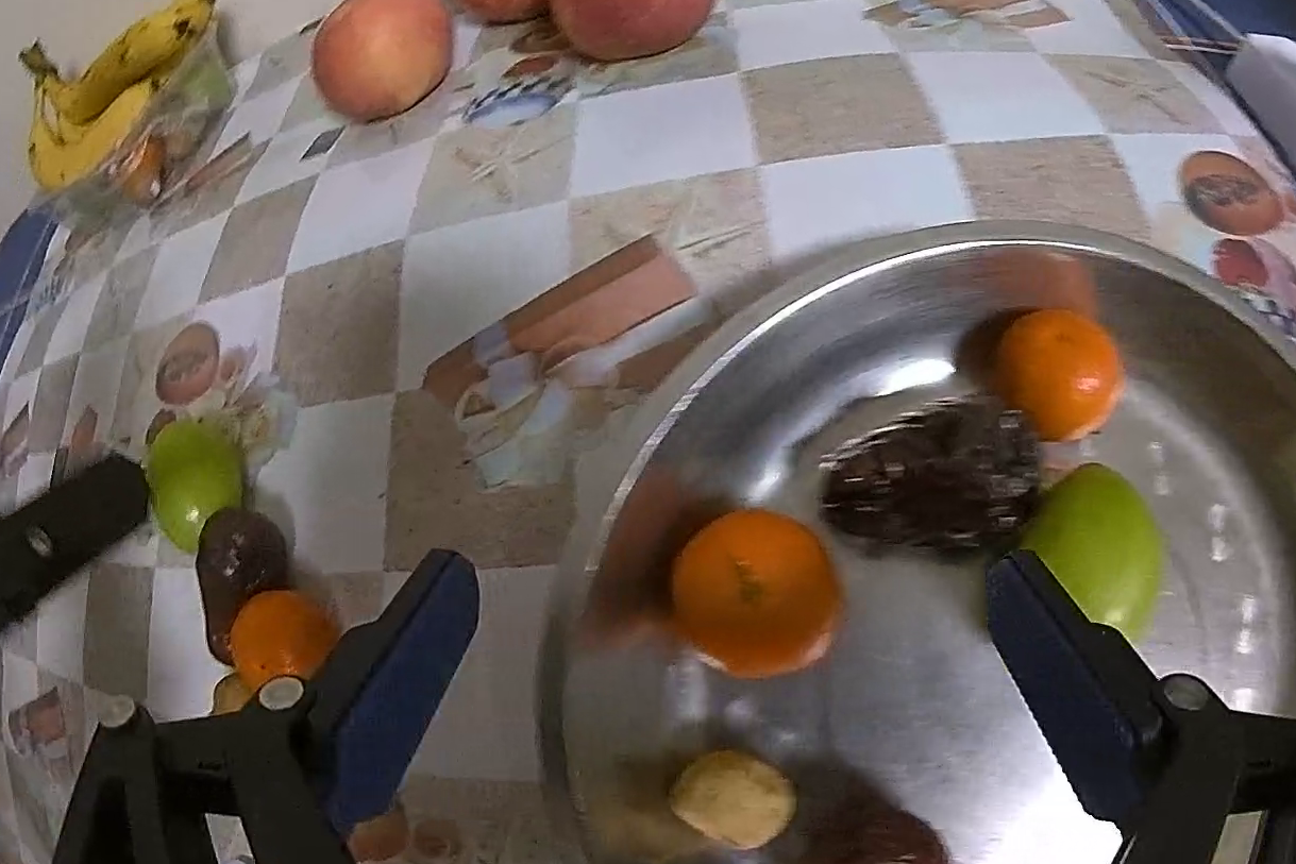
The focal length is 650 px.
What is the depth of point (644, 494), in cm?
15.0
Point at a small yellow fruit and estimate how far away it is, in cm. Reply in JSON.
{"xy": [731, 799], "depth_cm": 12.4}
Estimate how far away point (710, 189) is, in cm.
21.2
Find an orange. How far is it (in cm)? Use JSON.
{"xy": [758, 592], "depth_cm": 13.3}
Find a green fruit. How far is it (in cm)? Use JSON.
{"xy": [1098, 549], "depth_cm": 12.4}
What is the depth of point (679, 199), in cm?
21.2
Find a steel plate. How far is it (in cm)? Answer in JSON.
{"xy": [944, 252], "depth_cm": 16.4}
